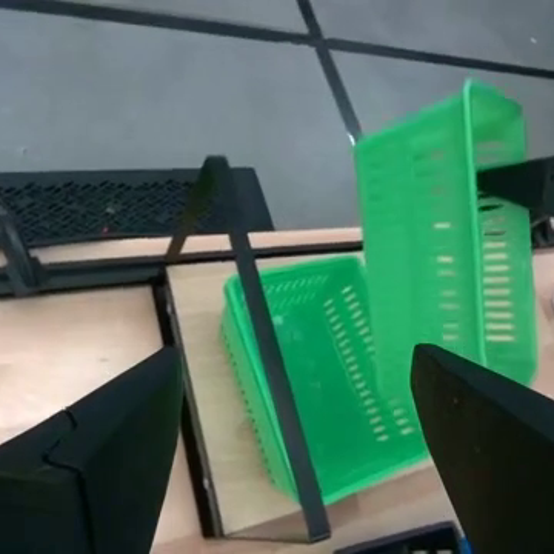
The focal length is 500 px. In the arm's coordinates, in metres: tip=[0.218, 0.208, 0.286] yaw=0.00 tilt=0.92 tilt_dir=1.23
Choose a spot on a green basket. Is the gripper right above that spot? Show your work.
Green basket: at (442, 293)
Spot straight below the gripper: (100, 498)
Error right in the image ≈ 0.123 m
Error up in the image ≈ 0.078 m
Image right, in the arm's axes = (cos(yaw), sin(yaw)) = (cos(0.00), sin(0.00)) = (1.000, 0.000)
Image up, in the arm's axes = (-sin(yaw), cos(yaw)) = (0.000, 1.000)
Move = error right * image right + error up * image up = 0.123 * (1.000, 0.000) + 0.078 * (0.000, 1.000) = (0.123, 0.078) m
Target = tip + move = (0.218, 0.208) + (0.123, 0.078) = (0.341, 0.286) m
Length of the move = sqrt(0.123^2 + 0.078^2) = 0.146 m
Lined up (within 0.02 m)? 0.146 >= 0.02, so no
